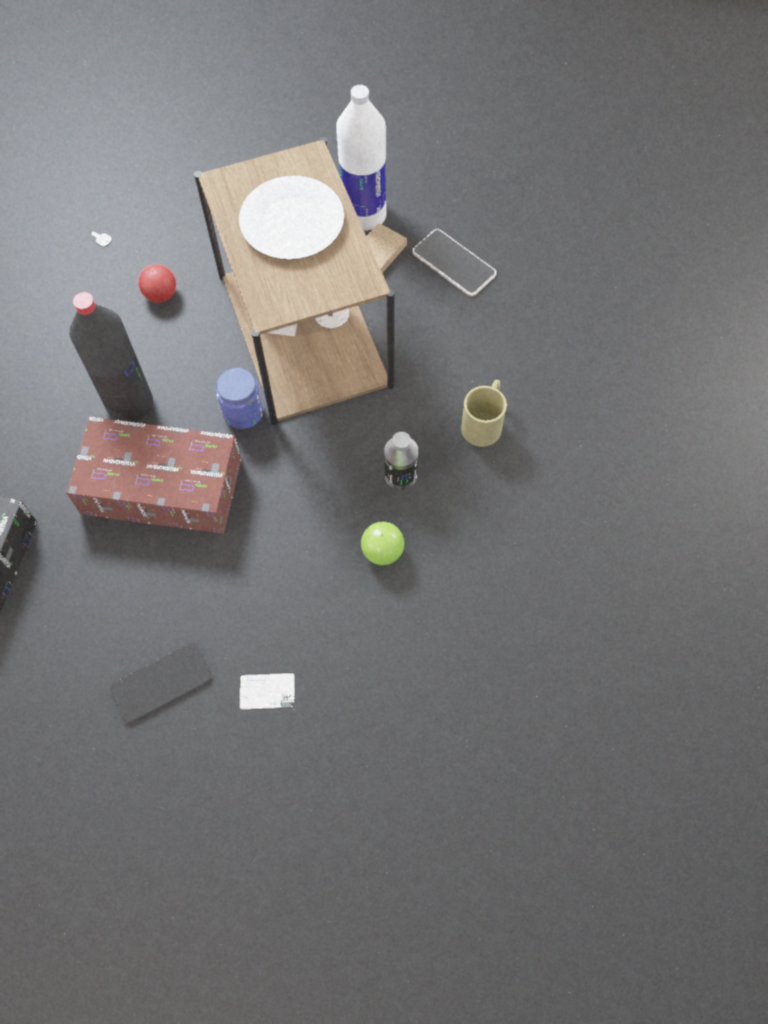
range to the plate located at (291, 217) (metres): 1.70
depth offset the phone located at (454, 262) relative to the bottle located at (401, 461) (metres): 0.28
nearest to cam (the point at (393, 248)|the point at (329, 180)): point at (329, 180)
depth to the point at (319, 176) (metres): 1.74
the card located at (267, 691) distance from viewpoint (metres): 1.65
point-to-point distance the point at (329, 180)–the bottle located at (401, 461) (metres): 0.49
